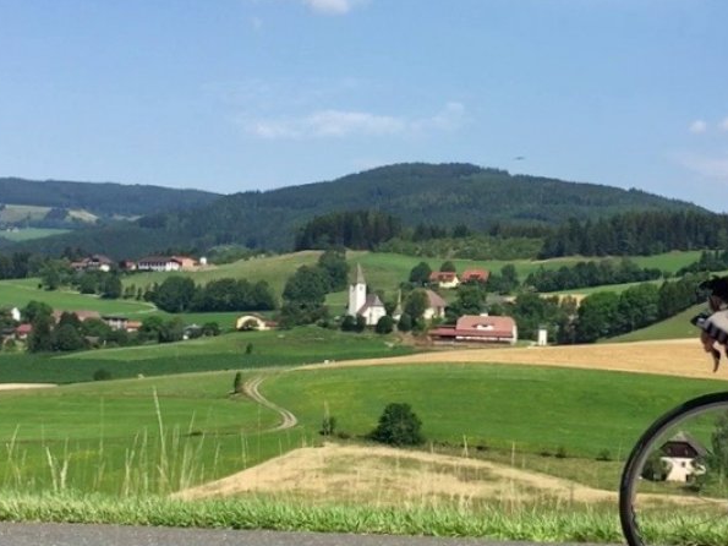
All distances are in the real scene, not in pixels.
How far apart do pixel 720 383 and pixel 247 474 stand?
155ft

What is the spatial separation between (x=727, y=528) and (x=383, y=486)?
5.35 metres

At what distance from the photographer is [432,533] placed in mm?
6523

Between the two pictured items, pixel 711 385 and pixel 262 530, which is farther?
pixel 711 385

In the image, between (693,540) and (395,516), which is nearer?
(693,540)

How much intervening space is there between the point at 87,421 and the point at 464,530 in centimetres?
4415

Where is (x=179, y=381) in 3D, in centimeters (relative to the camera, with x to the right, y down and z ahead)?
(-906, 534, 6568)

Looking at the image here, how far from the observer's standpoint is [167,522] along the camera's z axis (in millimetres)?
6911

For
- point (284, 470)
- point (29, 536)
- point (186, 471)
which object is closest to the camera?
point (29, 536)

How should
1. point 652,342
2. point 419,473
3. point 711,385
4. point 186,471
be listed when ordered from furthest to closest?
point 652,342, point 711,385, point 419,473, point 186,471

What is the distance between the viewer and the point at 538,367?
5857 cm

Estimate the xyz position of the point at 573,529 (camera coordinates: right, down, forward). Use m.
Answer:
(1.03, 1.27, 6.43)

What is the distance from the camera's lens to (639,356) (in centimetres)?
5755

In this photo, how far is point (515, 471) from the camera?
20154 millimetres

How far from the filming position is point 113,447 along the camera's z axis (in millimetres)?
28186

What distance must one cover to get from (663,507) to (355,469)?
10027 millimetres

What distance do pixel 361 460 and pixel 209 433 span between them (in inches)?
667

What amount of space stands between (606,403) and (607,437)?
8455 mm

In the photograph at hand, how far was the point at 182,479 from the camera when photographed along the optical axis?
8638 mm

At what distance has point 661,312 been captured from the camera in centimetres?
7402

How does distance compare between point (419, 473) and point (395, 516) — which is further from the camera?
point (419, 473)

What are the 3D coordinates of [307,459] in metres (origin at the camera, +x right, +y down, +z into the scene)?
(-0.88, 2.95, 20.88)

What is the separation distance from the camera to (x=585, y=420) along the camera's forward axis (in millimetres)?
45994
